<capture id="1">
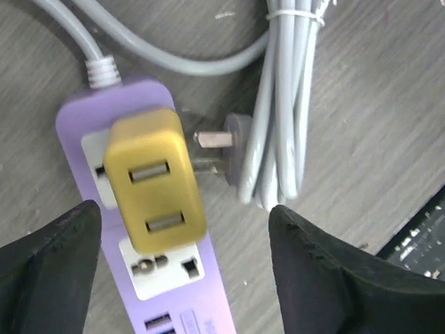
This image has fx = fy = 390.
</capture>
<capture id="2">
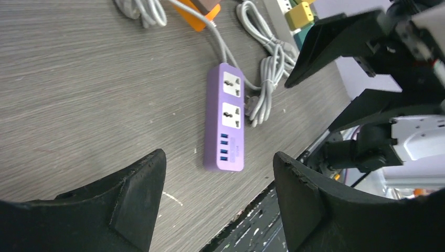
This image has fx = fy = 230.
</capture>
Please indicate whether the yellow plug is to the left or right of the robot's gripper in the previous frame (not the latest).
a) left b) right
a

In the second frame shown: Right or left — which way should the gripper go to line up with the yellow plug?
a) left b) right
b

